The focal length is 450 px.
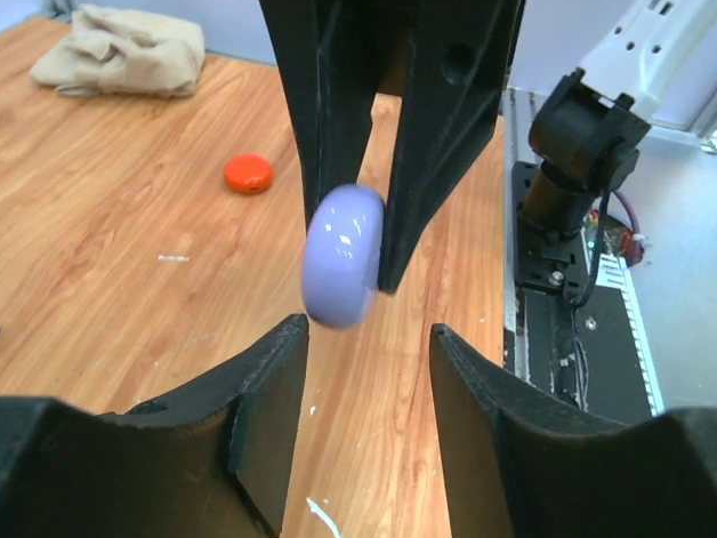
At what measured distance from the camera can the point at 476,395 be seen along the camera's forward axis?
83 mm

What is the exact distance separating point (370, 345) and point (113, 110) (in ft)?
1.405

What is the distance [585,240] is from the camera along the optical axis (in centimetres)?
46.6

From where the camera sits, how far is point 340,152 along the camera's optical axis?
0.151 m

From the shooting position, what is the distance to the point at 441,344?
4.72 inches

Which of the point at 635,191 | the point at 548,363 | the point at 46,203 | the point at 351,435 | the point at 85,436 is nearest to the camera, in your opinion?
the point at 85,436

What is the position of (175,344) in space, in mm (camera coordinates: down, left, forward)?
(57, 139, 339)

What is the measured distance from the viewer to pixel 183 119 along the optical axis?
1.757ft

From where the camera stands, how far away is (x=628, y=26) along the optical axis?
1.102 feet

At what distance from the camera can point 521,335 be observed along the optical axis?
0.380 m

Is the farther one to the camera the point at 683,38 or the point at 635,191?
the point at 635,191

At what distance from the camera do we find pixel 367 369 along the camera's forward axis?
0.342m

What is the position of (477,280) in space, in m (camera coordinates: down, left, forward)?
(0.011, -0.112, 0.415)

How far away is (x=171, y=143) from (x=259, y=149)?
97 millimetres

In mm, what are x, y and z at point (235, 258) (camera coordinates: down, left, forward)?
(-9, 110, 401)

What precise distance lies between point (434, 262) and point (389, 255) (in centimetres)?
28.2

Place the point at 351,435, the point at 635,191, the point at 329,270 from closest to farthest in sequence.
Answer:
the point at 329,270 → the point at 351,435 → the point at 635,191

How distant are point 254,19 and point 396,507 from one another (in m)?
0.707

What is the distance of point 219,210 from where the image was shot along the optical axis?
1.439ft

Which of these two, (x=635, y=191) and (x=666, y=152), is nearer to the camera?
(x=635, y=191)

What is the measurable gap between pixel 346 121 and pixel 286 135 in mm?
410

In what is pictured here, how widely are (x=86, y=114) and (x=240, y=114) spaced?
0.571 ft
